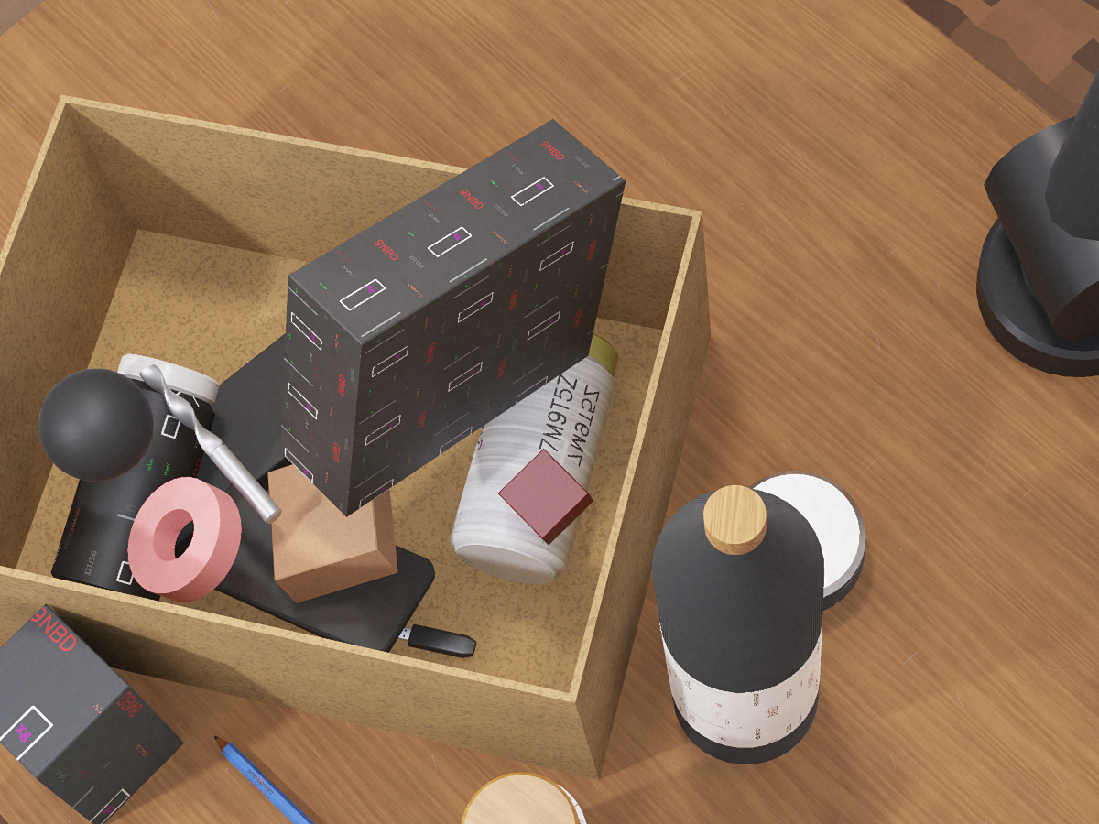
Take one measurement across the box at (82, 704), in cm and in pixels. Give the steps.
Real size ≈ 7.1 cm
Opposite edges: (22, 765), (115, 672)
Size in pixels = sqrt((115 - 22)^2 + (765 - 672)^2) = 132 px
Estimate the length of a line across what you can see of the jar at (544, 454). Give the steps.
Real size ≈ 7.2 cm
Opposite edges: (479, 437), (593, 468)
Size in pixels = sqrt((593 - 479)^2 + (468 - 437)^2) = 118 px
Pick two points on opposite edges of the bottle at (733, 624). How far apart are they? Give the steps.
Real size ≈ 8.4 cm
Opposite edges: (660, 624), (821, 624)
Size in pixels = 821 - 660 = 161 px
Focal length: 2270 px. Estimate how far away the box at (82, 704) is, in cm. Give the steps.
Depth = focal length * real size / size in pixels = 2270 * 7.1 / 132 = 122.1 cm
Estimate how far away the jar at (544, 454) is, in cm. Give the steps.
Depth = focal length * real size / size in pixels = 2270 * 7.2 / 118 = 138.5 cm
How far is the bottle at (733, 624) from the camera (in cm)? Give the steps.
Depth = focal length * real size / size in pixels = 2270 * 8.4 / 161 = 118.4 cm
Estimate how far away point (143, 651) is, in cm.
135.3
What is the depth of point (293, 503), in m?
1.366
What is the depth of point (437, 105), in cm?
155.4
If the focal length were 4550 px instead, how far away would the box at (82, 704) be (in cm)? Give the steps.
Depth = focal length * real size / size in pixels = 4550 * 7.1 / 132 = 244.7 cm
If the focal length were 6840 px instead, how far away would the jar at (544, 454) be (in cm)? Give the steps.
Depth = focal length * real size / size in pixels = 6840 * 7.2 / 118 = 417.4 cm
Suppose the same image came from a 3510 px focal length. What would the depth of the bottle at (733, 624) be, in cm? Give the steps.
Depth = focal length * real size / size in pixels = 3510 * 8.4 / 161 = 183.1 cm
